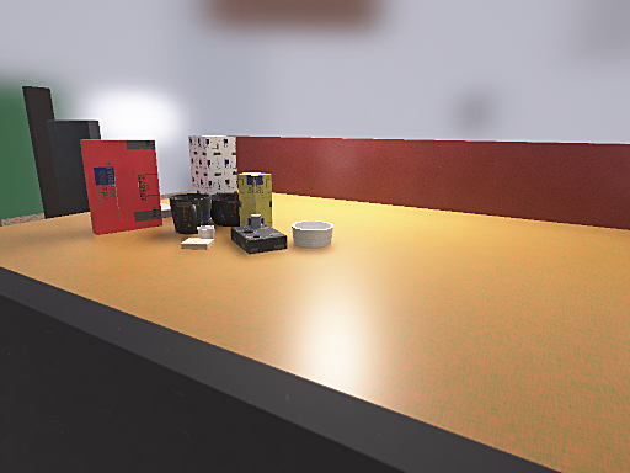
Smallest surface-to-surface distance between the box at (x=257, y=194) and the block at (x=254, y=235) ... 0.5 inches
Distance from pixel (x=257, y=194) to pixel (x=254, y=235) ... 5.2 inches
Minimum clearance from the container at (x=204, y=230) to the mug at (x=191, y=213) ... 0.7 inches
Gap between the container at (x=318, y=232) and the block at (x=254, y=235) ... 1.0 inches
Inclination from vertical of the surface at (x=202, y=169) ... 0°
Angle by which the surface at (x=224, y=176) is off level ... 90°
